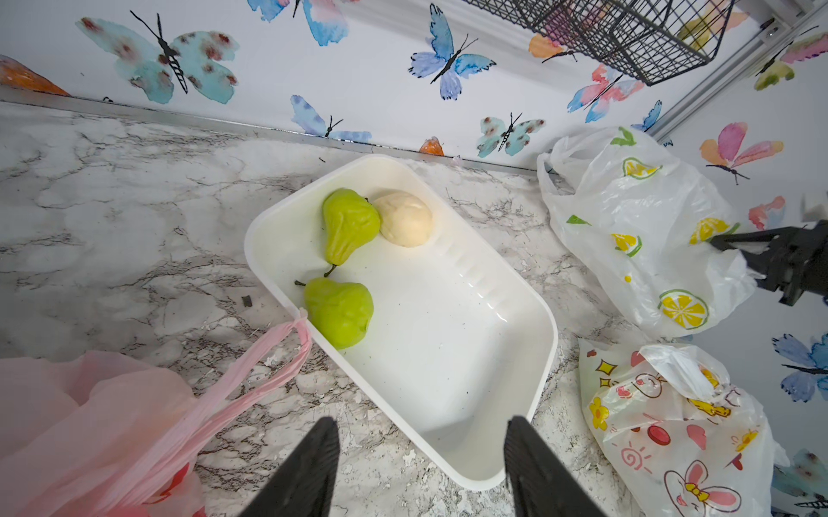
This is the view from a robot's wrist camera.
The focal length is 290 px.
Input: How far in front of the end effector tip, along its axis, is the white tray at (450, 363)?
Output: 8.9 in.
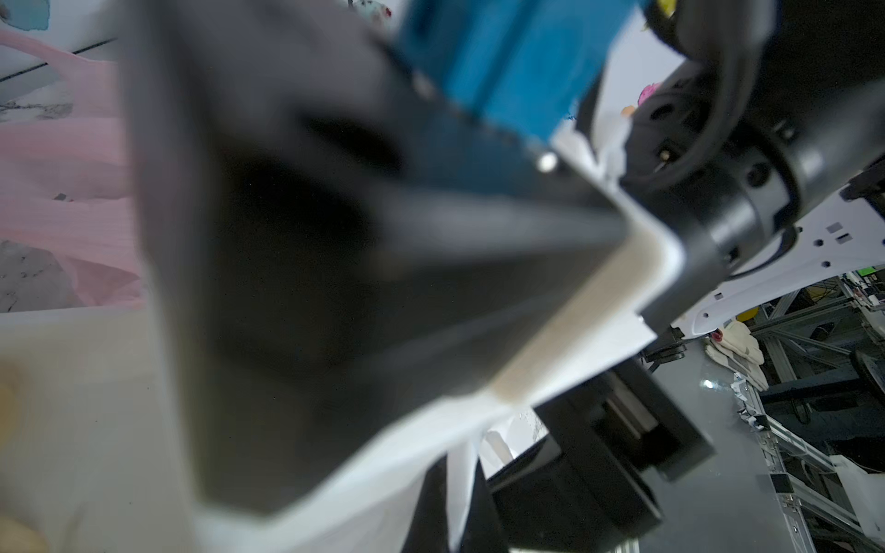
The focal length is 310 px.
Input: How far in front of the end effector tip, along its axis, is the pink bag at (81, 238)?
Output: 3.2 in.
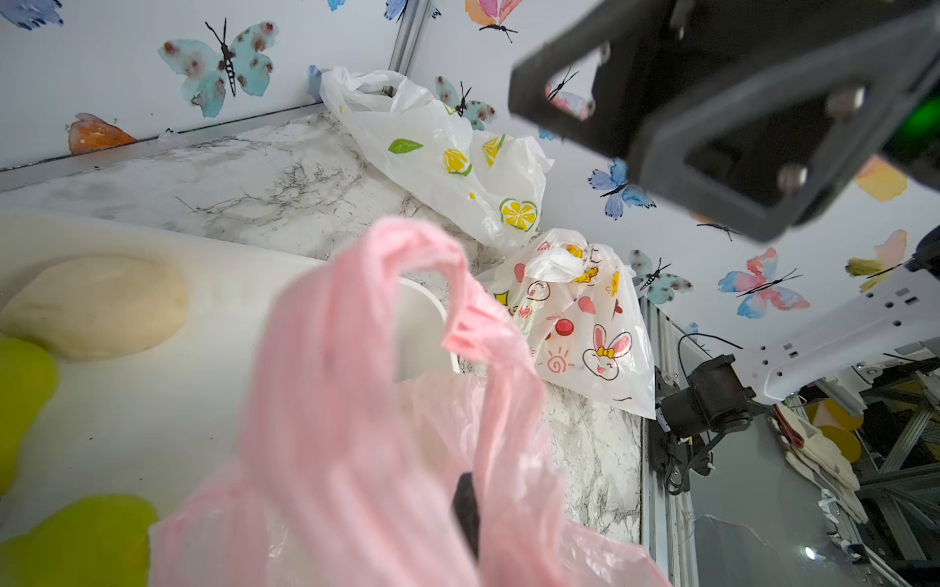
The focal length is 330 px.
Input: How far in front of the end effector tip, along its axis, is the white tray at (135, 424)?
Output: 4.4 in.
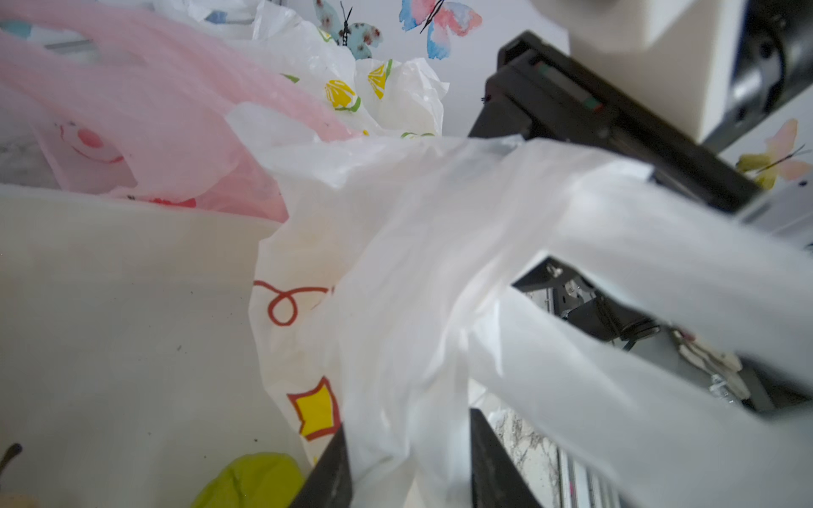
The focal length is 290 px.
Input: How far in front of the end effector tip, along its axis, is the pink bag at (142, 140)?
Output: 4.3 in.
